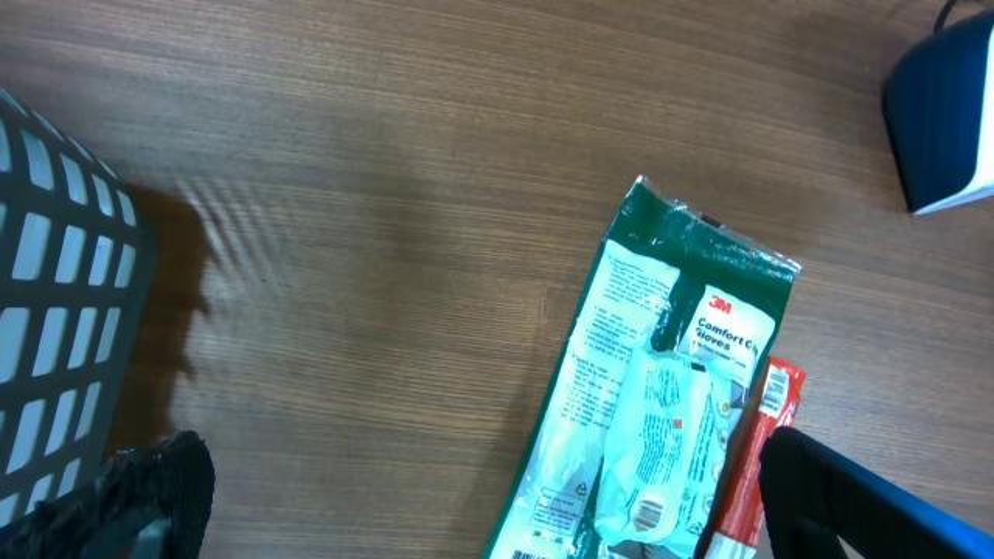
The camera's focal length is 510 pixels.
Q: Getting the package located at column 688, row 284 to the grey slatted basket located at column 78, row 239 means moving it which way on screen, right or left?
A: left
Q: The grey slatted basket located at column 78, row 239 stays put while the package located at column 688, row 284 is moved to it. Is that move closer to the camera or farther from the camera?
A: closer
